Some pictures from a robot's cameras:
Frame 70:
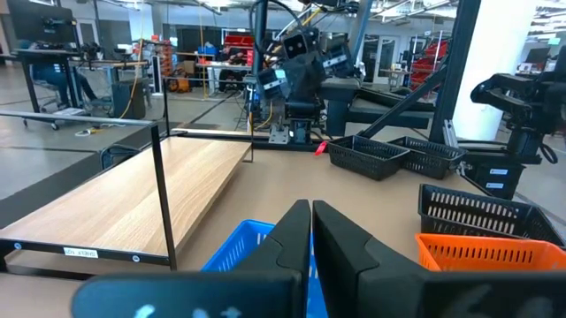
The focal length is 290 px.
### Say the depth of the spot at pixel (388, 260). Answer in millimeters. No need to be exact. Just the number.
62

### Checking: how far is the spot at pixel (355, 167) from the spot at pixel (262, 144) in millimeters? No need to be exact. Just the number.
271

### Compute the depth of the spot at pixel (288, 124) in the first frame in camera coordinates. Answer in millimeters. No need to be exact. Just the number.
797

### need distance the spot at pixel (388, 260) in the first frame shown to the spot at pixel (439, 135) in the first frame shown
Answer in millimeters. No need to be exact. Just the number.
802

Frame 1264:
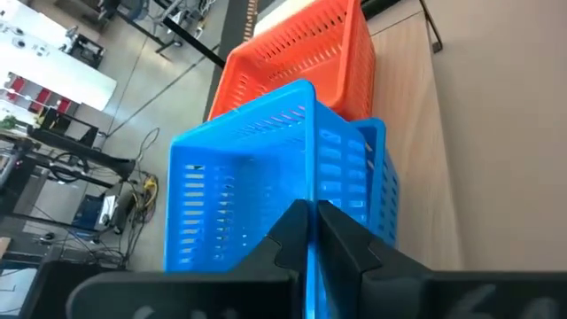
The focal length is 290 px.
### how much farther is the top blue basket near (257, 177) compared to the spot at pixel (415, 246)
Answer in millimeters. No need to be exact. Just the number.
29

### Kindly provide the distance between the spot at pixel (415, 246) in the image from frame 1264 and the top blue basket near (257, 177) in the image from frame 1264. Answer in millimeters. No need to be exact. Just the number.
120

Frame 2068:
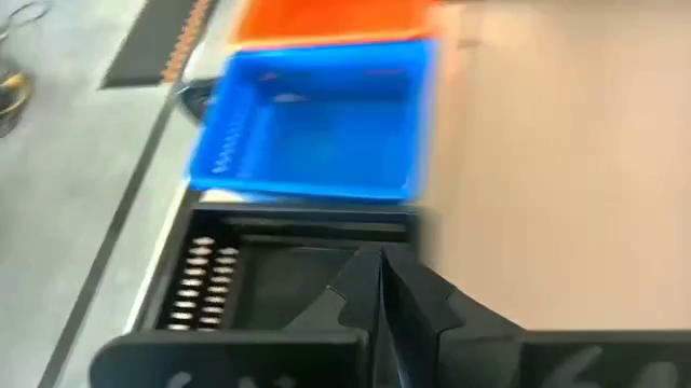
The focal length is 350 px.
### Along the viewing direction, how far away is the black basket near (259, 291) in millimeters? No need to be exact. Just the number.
302

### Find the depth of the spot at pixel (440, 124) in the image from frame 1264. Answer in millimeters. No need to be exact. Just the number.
212

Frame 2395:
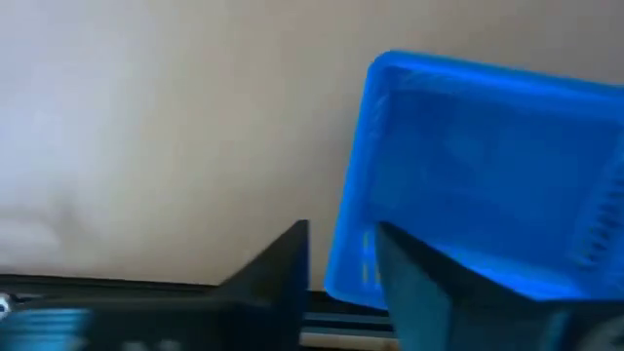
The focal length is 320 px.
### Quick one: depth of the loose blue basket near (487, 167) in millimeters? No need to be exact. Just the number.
216

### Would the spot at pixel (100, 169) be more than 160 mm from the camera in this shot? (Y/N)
Y

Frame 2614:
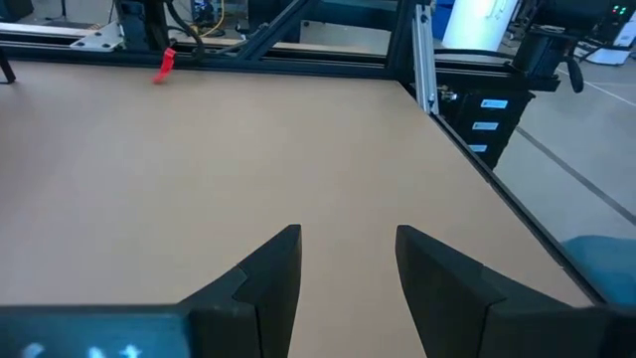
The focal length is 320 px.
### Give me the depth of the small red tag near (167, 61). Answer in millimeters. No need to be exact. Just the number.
410

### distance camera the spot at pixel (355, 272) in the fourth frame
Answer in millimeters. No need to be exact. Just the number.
211

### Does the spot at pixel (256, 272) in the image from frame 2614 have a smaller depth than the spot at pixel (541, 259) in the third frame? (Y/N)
Y

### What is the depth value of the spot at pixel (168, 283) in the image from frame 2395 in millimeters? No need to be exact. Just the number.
261

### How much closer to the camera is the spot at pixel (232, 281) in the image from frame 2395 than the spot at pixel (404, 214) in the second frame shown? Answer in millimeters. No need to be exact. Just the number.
139

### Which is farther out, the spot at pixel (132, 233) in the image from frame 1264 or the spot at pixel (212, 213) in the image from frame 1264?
spot at pixel (132, 233) in the image from frame 1264

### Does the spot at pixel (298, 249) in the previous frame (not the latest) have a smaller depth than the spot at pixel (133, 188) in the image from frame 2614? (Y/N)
Y

